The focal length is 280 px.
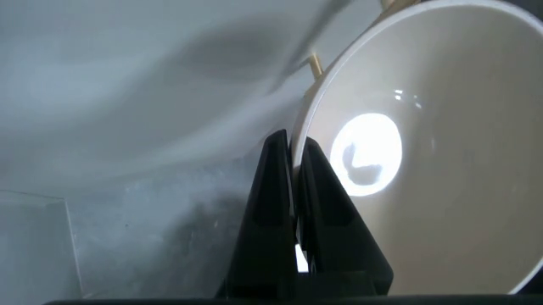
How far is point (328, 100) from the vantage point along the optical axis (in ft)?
0.482

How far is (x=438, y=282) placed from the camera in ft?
0.521

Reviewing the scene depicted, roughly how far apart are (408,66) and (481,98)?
5.1 centimetres

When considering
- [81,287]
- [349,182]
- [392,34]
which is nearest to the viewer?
[392,34]

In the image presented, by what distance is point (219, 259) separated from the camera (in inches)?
28.45

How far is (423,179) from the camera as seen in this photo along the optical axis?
18.6cm

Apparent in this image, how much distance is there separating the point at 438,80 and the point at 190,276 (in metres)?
0.707

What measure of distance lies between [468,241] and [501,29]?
119 mm

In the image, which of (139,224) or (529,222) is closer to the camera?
(529,222)

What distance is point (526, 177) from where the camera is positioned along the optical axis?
15.8 cm

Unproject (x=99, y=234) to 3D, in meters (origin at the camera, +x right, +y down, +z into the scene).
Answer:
(-0.402, 0.183, 0.642)

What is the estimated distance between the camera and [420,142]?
184 mm

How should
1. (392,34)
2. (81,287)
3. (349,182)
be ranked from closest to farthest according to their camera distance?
(392,34)
(349,182)
(81,287)

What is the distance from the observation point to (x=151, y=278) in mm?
667

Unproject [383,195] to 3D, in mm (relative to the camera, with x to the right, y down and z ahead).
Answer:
(76, 26, 188)

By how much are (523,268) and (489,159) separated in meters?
0.063

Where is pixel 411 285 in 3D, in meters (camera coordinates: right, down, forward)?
(0.081, 0.075, 0.160)

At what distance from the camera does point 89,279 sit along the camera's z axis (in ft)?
2.041

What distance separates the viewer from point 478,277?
15.5cm

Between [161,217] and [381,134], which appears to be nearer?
[381,134]

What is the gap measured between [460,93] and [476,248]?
0.094 meters

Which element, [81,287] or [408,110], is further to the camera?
[81,287]
